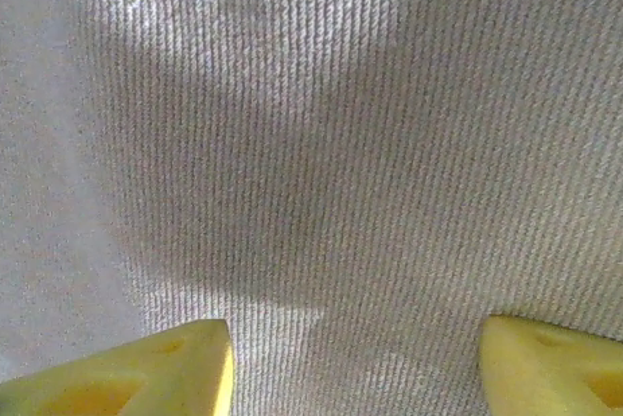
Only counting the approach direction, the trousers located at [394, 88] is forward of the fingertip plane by 0.9 cm.
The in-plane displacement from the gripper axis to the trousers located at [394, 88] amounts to 0.5 cm right and 4.4 cm up.
